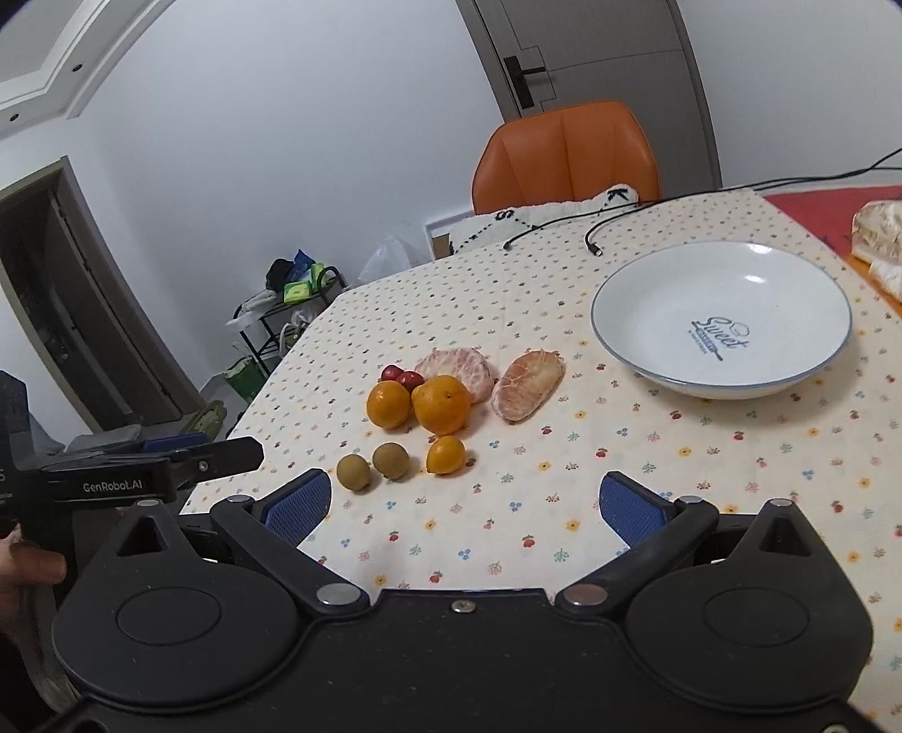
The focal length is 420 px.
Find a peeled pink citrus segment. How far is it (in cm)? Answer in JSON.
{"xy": [534, 375], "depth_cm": 31.1}
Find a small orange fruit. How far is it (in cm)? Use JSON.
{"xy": [389, 400], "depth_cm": 32.8}
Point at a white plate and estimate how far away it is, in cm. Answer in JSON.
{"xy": [709, 319], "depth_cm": 29.7}
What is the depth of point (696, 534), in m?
0.072
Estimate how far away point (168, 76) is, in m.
1.364
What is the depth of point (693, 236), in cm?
43.2
